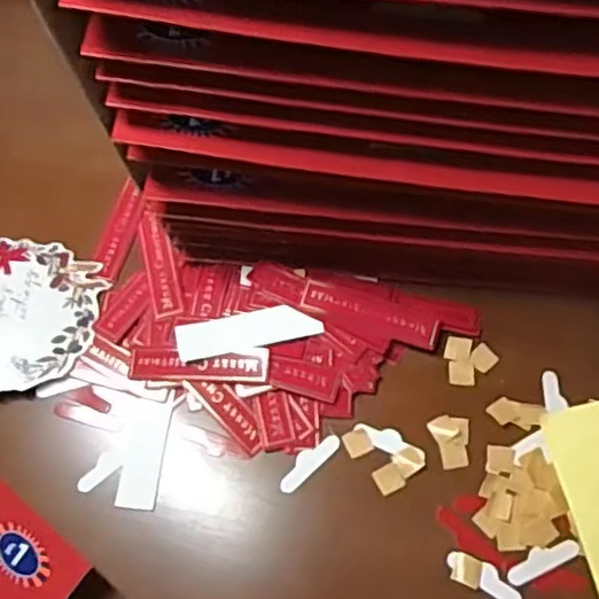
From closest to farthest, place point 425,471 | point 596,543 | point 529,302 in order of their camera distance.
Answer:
point 596,543
point 425,471
point 529,302

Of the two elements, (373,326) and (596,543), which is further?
(373,326)

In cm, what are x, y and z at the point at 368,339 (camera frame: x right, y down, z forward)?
(2.9, 1.6, 29.4)

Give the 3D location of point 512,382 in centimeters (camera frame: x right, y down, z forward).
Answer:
(8.8, 3.4, 29.4)

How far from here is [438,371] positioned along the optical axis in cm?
29.6

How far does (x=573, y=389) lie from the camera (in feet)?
0.961

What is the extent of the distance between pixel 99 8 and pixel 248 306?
13.6cm

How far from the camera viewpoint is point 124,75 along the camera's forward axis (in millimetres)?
220

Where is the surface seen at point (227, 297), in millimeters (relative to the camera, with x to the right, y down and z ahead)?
(-30, -1, 305)

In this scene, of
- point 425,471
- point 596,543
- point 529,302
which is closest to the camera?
point 596,543

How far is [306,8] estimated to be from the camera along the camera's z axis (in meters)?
0.202

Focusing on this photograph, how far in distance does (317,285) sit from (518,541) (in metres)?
0.127

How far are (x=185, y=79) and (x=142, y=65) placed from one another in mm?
14

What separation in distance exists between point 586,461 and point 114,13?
8.33 inches

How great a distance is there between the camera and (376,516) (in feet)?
0.902

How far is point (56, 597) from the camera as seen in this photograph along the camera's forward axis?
244 mm

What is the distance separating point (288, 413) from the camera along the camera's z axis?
0.946 ft

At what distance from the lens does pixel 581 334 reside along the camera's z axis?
0.302 m

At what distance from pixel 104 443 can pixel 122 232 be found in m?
0.097

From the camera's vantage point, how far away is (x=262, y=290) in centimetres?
30.2

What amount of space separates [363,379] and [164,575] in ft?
0.349

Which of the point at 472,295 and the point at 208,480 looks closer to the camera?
the point at 208,480

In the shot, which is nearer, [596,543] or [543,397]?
[596,543]
